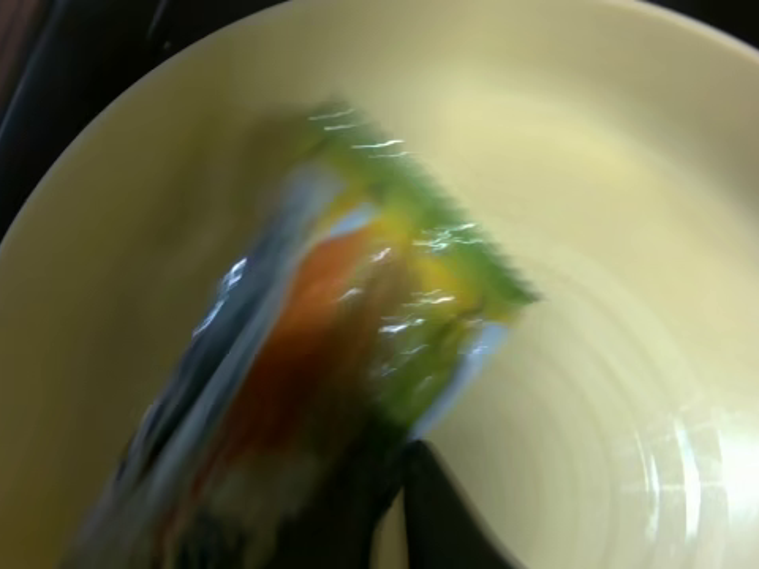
<question>How far left/right must the TCP travel to sit in line with the yellow plate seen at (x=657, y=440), in inches?</question>
<answer>2.1 inches right.</answer>
<question>Does the direction the gripper faces take it within 0.53 inches of the snack wrapper? (Y/N)</question>
<answer>N.</answer>
<question>In the approach direction, what's the distance between the fingertips and the snack wrapper, in inches?</question>
<answer>0.7 inches.</answer>
<question>camera to the yellow plate distance pls
I need it in inches.</question>
<answer>3.9 inches.</answer>
